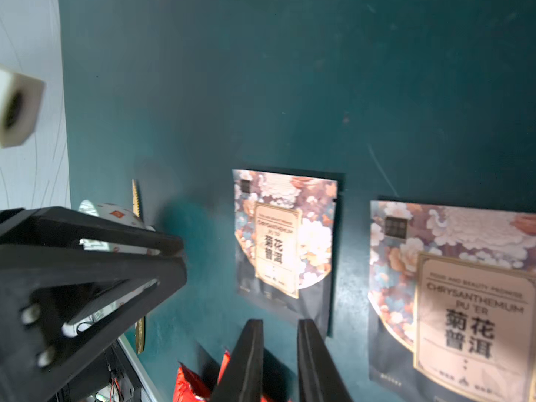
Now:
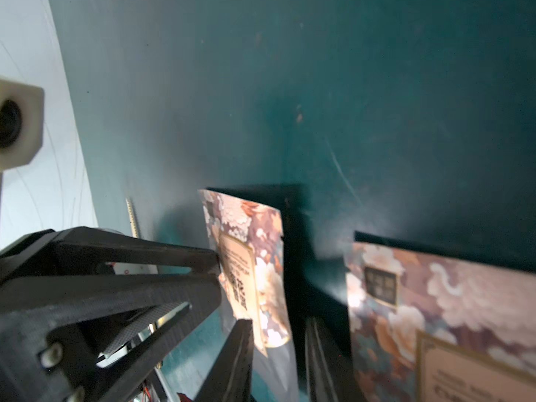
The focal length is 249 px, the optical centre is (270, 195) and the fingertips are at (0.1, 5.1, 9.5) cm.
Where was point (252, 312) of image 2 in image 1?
[288, 262]
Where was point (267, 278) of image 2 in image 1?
[311, 233]
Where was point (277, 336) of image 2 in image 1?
[313, 276]
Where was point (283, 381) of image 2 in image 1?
[312, 309]
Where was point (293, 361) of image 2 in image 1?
[326, 292]
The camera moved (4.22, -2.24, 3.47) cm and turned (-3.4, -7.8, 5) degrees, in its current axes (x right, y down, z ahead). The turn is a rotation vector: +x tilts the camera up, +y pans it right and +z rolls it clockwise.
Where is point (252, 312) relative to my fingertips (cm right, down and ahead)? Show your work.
Match in image 1: (288, 262)
Lens distortion: small
With the camera's turn undone = (288, 262) rotated by (3.4, 7.8, -5) degrees = (327, 244)
Disparity in x = 327 - 252 = 75 px
Pixels from centre = 327 - 270 = 57 px
Depth = (focal length · move right - pixels from centre · move ahead) / disparity = (249 · 4.22 - 57 · 3.47) / 75 = (1050.78 - 197.79) / 75 = 852.99 / 75 = 11.4 cm
Right of the camera ≈ -0.8 cm
Down from the camera ≈ 5.0 cm
From the fingertips = (right, down, depth) - fingertips = (-0.8, 5.0, 11.4) - (0.1, 5.1, 9.5) = (-0.9, -0.1, 1.9) cm
Is that point where the fingertips would close? no
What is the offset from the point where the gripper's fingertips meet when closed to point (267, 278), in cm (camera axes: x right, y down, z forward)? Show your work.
Match in image 1: (311, 233)
Lens distortion: small
With the camera's turn undone = (311, 233) rotated by (3.4, 7.8, -5) degrees = (349, 214)
Disparity in x = 349 - 267 = 82 px
Pixels from centre = 349 - 270 = 79 px
Depth = (focal length · move right - pixels from centre · move ahead) / disparity = (249 · 4.22 - 79 · 3.47) / 82 = (1050.78 - 274.13) / 82 = 776.65 / 82 = 9.5 cm
Right of the camera ≈ -0.1 cm
Down from the camera ≈ 2.9 cm
From the fingertips = (right, down, depth) - fingertips = (-0.1, 2.9, 9.5) - (0.1, 5.1, 9.5) = (-0.2, -2.2, 0.0) cm
Is that point where the fingertips would close? no
